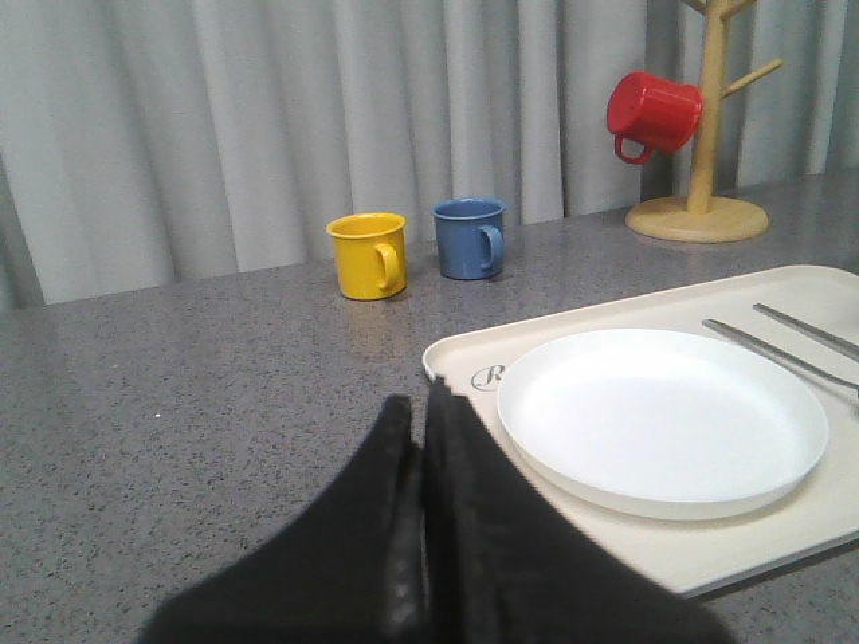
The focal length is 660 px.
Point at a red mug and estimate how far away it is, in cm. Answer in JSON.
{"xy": [654, 113], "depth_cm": 67.1}
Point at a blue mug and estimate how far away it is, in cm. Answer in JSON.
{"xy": [470, 228], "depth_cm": 63.8}
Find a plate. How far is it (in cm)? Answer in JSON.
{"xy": [675, 425], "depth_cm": 39.9}
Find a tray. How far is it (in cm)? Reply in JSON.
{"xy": [693, 557], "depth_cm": 30.9}
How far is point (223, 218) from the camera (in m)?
0.732
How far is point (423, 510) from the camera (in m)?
0.105
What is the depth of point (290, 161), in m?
0.724
